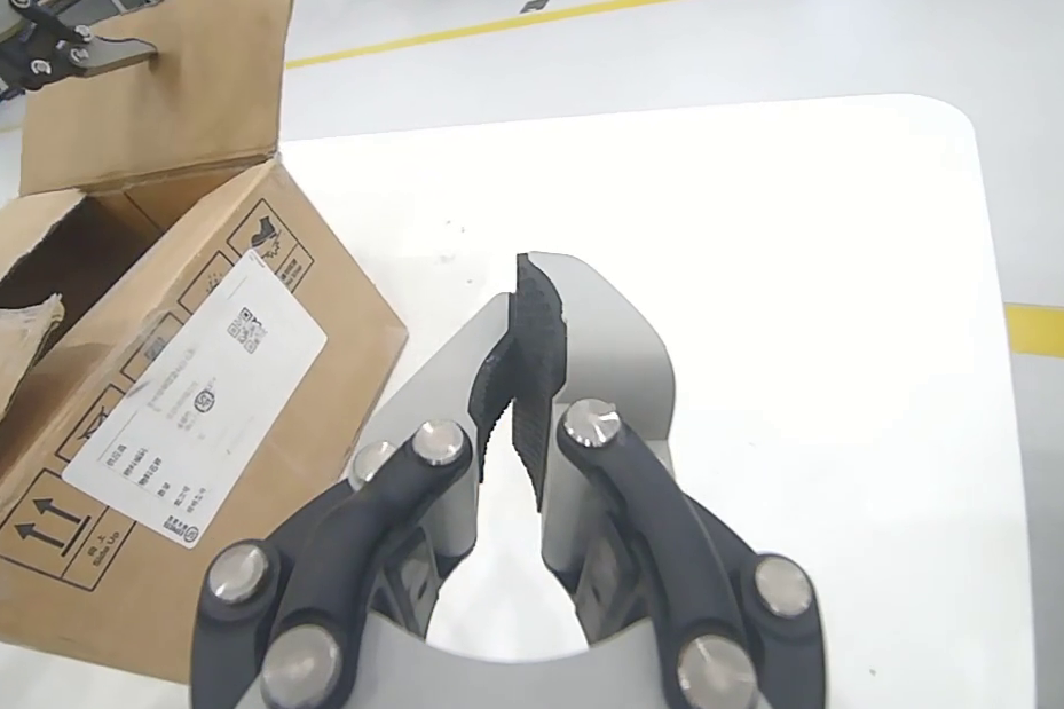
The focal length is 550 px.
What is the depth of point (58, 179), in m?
0.393
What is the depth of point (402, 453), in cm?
8.5
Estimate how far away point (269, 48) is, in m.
0.313
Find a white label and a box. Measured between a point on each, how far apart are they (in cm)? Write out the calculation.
White label: pixel (192, 390), depth ≈ 24.4 cm
Box: pixel (188, 308), depth ≈ 24.4 cm
Gap in the image plane ≈ 3.7 cm
Depth gap = 24.4 - 24.4 = 0.0 cm
Total distance = √(gap in the image plane² + depth gap²) = √(3.7² + 0.0²) = 3.7 cm
